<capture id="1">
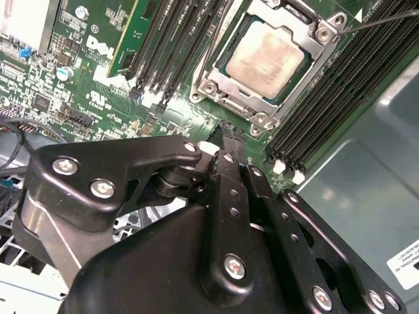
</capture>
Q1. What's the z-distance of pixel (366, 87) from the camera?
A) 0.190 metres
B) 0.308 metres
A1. A

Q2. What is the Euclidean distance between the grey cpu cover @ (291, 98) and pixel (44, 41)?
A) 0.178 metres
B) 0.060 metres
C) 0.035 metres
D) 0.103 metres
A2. A

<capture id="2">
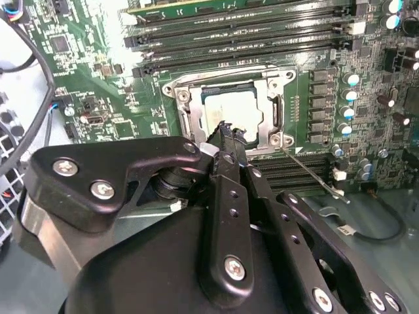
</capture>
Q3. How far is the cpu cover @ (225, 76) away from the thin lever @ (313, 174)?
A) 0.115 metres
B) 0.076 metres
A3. A

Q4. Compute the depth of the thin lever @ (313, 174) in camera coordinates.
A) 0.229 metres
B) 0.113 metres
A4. A

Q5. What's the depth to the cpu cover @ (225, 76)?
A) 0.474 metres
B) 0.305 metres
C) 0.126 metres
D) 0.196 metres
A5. D

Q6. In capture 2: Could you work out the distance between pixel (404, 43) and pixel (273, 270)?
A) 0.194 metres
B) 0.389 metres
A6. A

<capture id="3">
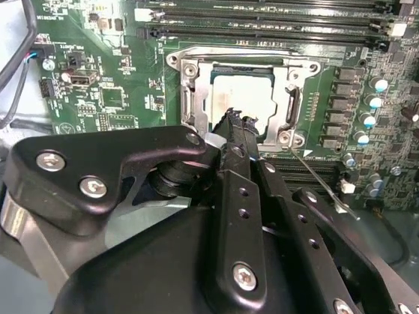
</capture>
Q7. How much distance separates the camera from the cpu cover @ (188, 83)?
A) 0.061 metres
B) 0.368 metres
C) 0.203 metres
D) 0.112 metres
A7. C

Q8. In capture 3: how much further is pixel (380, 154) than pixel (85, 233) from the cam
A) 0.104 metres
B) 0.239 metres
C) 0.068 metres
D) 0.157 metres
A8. D

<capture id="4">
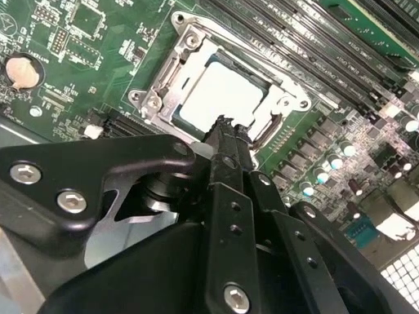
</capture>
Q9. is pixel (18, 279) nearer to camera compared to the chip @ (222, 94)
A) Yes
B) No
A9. A

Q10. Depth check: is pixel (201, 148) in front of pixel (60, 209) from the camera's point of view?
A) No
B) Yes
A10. A

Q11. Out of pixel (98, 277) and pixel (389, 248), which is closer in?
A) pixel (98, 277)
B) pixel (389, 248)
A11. A

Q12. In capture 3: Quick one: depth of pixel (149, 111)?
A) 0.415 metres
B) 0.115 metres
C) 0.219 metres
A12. C

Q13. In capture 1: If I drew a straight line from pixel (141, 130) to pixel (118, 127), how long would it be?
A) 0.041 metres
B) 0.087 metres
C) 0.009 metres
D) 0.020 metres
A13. D

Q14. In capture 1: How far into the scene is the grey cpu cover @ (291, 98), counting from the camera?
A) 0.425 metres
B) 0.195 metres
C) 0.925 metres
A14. B

